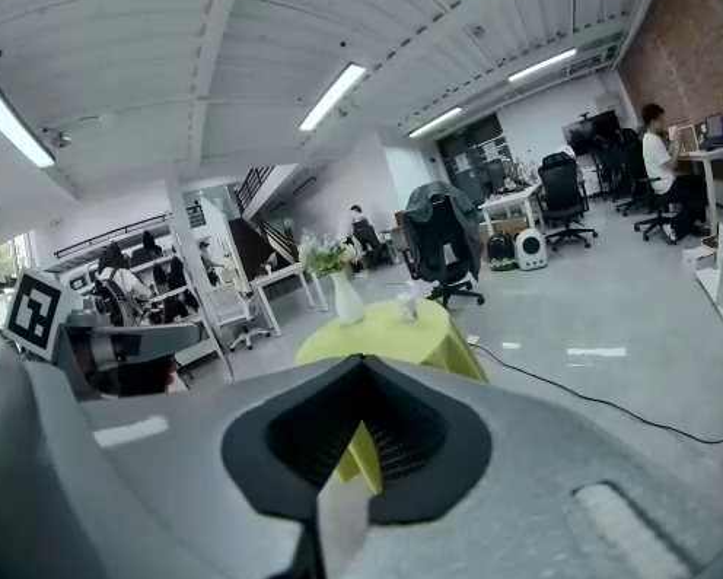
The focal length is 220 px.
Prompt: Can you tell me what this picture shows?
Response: It shows a bright open office with desks, swivel chairs and a few people, seen past a gripper in the foreground, with a vase of flowers on a cloth-covered round table.

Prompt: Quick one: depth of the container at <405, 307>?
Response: around 0.67 metres

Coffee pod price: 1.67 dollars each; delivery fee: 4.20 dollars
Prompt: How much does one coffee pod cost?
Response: One coffee pod costs 1.67 dollars.

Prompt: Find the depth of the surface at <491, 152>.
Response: around 3.75 metres

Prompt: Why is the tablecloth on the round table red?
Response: It's not red; it's yellow-green.

